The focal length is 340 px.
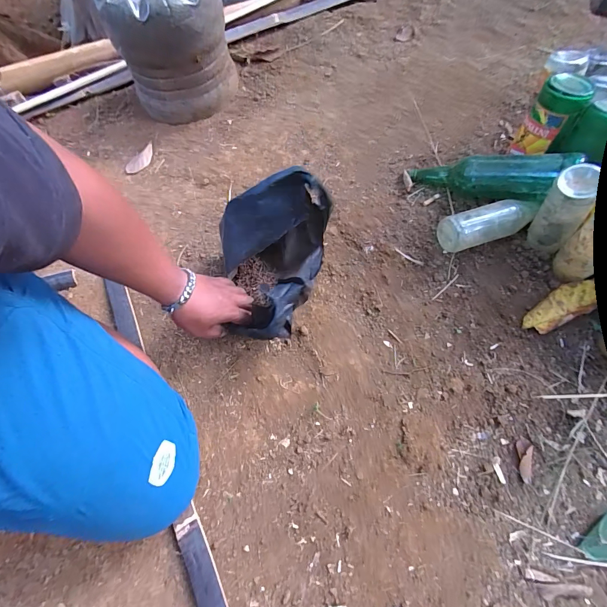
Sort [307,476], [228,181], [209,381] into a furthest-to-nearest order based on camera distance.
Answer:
[228,181], [209,381], [307,476]

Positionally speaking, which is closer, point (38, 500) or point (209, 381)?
point (38, 500)

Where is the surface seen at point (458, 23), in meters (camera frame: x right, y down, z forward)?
(0.450, -0.811, 0.989)

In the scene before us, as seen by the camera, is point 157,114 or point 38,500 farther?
point 157,114

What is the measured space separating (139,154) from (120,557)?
2.538ft

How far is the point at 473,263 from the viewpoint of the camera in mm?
603

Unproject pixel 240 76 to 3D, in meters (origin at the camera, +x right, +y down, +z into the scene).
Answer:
(-0.163, -0.591, 0.888)

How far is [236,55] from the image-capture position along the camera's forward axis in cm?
91.9

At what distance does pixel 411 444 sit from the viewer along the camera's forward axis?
50.0cm

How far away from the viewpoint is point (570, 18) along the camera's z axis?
96.0cm

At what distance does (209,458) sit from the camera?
513 millimetres

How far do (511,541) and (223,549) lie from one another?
38.7 cm

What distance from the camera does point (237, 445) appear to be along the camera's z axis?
20.46 inches

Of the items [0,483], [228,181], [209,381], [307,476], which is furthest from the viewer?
[228,181]

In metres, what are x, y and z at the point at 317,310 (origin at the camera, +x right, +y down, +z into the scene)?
(0.025, 0.012, 0.601)

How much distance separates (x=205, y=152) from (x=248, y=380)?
546 mm

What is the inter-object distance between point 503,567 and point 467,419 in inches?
7.15

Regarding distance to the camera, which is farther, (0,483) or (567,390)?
(567,390)

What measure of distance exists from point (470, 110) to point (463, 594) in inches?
37.21

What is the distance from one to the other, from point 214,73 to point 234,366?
2.123ft

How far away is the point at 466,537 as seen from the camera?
456 millimetres

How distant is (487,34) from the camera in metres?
0.973

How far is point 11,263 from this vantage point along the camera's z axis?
0.202 m
